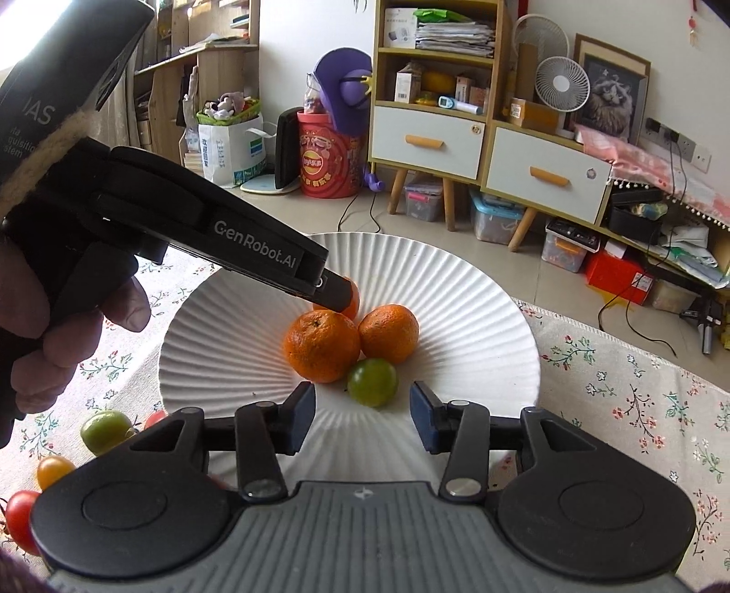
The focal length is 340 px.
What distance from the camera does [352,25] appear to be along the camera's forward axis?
0.996m

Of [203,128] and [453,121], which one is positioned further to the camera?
[203,128]

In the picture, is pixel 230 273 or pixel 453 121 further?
pixel 453 121

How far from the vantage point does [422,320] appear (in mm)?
223

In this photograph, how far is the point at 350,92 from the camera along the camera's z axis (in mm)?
1005

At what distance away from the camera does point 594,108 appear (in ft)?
2.583

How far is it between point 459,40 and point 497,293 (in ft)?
2.998

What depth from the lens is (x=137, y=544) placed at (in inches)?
1.36

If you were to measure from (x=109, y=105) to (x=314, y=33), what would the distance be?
1368 mm

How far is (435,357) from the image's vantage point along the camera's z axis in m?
0.200

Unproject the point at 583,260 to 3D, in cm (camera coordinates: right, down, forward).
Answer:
(72.3, -16.3, 93.4)

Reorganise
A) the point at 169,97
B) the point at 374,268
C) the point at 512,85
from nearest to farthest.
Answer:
the point at 374,268 < the point at 512,85 < the point at 169,97

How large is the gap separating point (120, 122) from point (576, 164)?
2267mm

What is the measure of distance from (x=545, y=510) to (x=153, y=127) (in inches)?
89.15

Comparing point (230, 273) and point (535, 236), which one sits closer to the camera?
point (230, 273)

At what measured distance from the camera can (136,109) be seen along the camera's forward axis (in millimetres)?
1463

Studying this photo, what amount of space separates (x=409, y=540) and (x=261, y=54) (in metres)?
1.842

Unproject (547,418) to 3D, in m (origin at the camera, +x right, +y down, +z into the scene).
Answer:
(0.051, 0.030, 0.080)

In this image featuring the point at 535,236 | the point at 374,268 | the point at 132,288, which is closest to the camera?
the point at 132,288

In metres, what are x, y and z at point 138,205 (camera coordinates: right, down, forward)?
(-0.058, -0.027, 0.071)

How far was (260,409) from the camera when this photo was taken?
3.61 inches

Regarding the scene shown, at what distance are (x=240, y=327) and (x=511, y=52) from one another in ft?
3.580

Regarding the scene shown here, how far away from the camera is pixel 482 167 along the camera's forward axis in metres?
0.911
